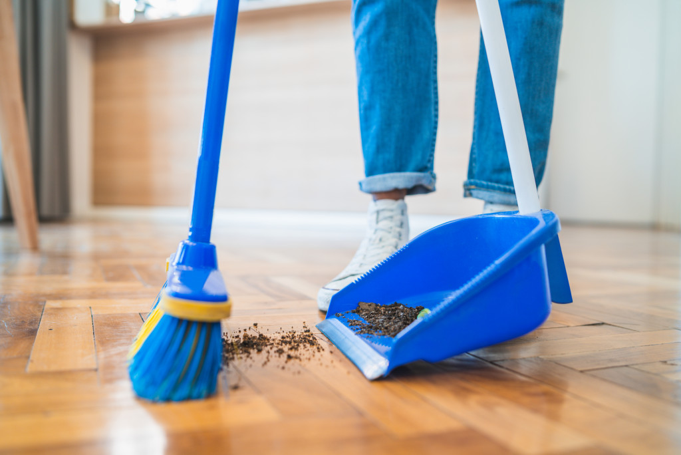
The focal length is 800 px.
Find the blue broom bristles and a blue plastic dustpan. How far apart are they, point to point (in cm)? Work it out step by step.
Blue broom bristles: pixel (177, 360), depth ≈ 78.0 cm
Blue plastic dustpan: pixel (458, 290), depth ≈ 85.1 cm
Offset across the image ≈ 29.2 cm
Depth offset = 85.1 - 78.0 = 7.1 cm
Total distance = √(offset across the image² + depth offset²) = √(29.2² + 7.1²) = 30.1 cm
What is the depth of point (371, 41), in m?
1.25
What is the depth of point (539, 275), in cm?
84.1
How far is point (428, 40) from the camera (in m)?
1.27
